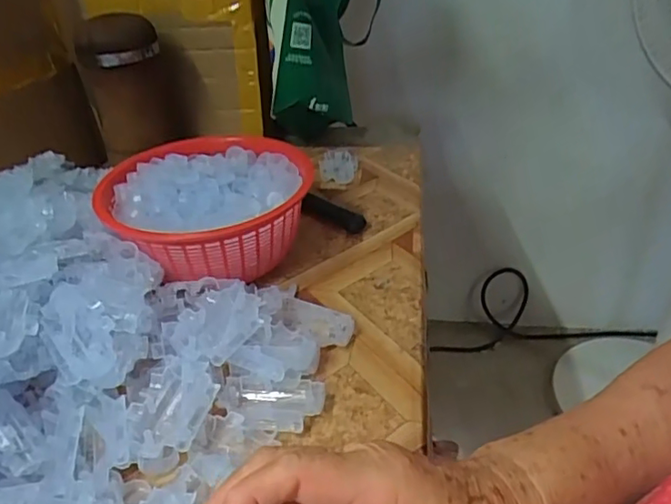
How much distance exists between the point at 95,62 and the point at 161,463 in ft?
1.628

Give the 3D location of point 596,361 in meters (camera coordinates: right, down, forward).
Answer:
(0.630, 0.264, 1.417)

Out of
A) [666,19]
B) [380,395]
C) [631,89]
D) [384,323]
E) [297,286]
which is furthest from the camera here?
[631,89]

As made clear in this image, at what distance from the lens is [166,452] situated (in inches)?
14.11

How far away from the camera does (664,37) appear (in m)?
0.751

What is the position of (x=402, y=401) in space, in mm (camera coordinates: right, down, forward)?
(45, 101, 398)

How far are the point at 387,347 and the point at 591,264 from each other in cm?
117.4

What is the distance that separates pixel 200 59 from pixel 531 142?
772mm

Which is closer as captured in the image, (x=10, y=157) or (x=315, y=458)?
(x=315, y=458)

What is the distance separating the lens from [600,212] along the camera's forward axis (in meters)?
1.401

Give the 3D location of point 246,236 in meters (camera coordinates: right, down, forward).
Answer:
(-0.071, -0.012, 0.468)

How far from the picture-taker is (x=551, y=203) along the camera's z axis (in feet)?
4.513

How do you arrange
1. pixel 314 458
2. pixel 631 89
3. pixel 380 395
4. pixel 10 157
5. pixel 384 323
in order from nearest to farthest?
pixel 314 458, pixel 380 395, pixel 384 323, pixel 10 157, pixel 631 89

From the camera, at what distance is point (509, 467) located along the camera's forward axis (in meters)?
0.286

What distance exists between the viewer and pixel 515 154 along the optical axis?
1272 millimetres

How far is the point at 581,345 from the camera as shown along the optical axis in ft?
4.683

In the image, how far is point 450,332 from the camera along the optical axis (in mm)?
1581

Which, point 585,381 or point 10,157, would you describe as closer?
point 10,157

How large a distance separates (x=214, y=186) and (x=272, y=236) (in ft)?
0.356

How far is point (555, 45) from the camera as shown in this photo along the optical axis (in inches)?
45.42

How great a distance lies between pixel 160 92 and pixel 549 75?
0.808 m

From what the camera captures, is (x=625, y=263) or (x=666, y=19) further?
(x=625, y=263)

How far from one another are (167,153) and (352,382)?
326 mm
